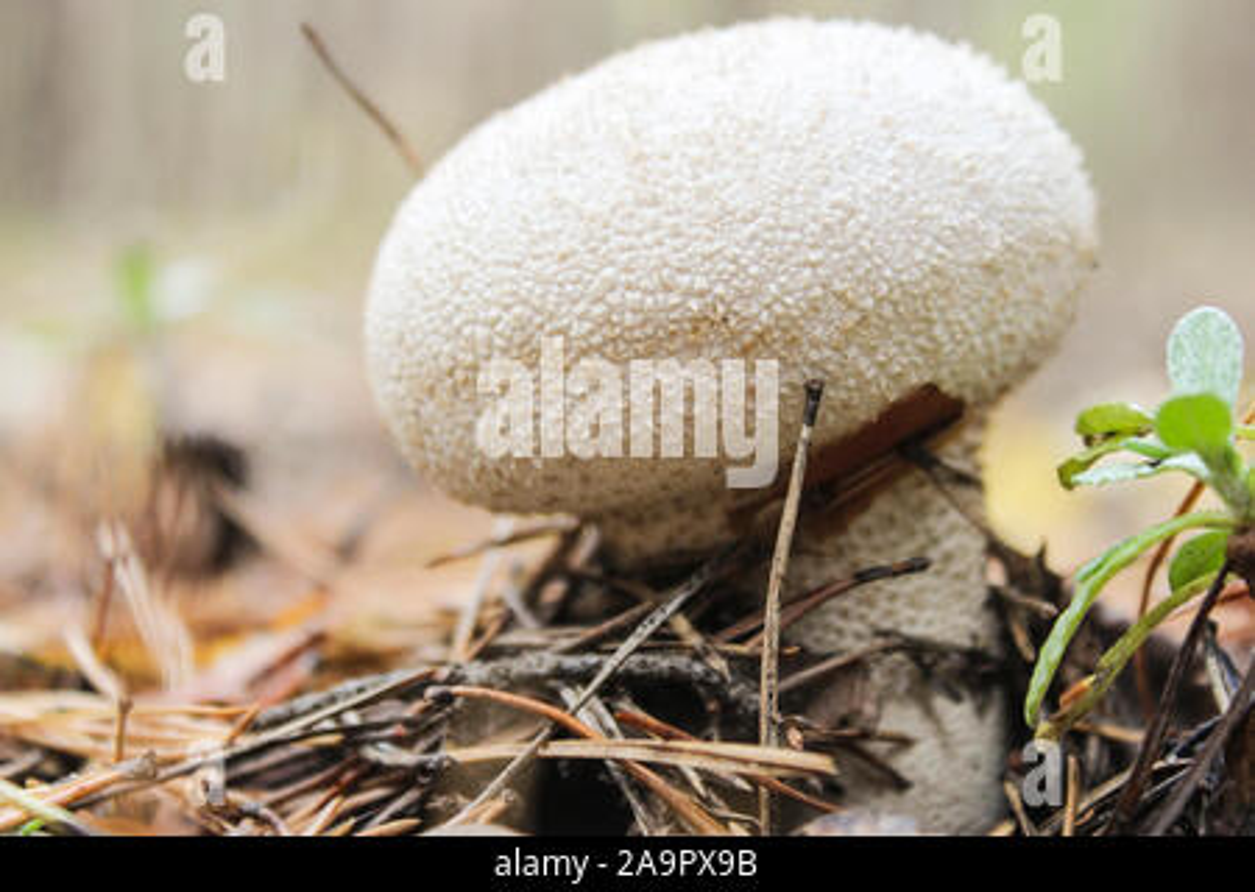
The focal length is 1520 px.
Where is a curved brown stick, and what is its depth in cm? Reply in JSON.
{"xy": [363, 101], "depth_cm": 15.3}
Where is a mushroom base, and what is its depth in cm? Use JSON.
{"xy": [899, 609], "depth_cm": 13.6}
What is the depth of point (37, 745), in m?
0.142
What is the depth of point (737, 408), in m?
0.119
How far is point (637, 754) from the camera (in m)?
0.116
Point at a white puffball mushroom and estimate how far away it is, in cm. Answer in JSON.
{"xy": [757, 266], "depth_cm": 11.7}
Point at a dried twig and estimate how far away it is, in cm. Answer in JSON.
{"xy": [776, 603], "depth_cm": 11.7}
